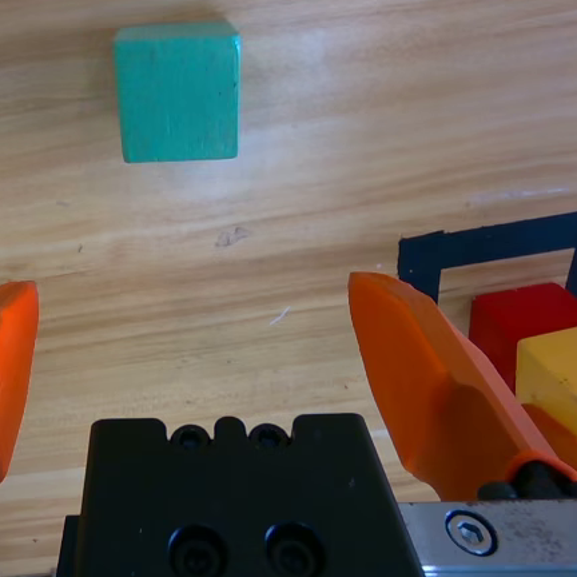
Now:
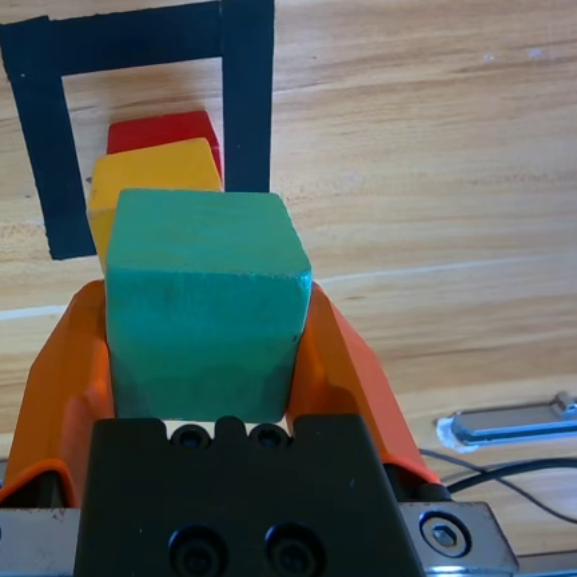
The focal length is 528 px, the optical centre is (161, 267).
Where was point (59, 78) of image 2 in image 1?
[439, 270]
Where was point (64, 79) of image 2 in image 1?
[443, 271]
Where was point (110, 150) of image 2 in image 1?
[501, 335]
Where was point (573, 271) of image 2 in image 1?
out of view
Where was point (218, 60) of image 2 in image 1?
[571, 250]
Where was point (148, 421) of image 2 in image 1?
on the gripper
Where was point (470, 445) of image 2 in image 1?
out of view
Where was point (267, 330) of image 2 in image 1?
out of view
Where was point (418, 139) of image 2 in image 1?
out of view
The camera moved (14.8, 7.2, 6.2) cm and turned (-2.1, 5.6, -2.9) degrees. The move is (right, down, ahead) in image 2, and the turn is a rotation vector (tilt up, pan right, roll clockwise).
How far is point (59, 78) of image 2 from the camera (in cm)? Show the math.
Match in image 1: (439, 270)
Lens distortion: small
Without the rotation = (439, 270) rotated by (2.1, -5.6, 2.9) degrees = (376, 263)
Disparity in x = 376 - 59 = 317 px
Pixels from centre = 376 - 161 = 215 px
Depth = (focal length * move right - pixels from centre * move ahead) / disparity = (528 * 14.8 - 215 * 6.2) / 317 = (7814.4 - 1333) / 317 = 6481.4 / 317 = 20.4 cm
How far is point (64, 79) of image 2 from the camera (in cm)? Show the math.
Match in image 1: (443, 271)
Lens distortion: small
Without the rotation = (443, 271) rotated by (2.1, -5.6, 2.9) degrees = (380, 264)
Disparity in x = 380 - 64 = 316 px
Pixels from centre = 380 - 161 = 219 px
Depth = (focal length * move right - pixels from centre * move ahead) / disparity = (528 * 14.8 - 219 * 6.2) / 316 = (7814.4 - 1357.8) / 316 = 6456.6 / 316 = 20.4 cm
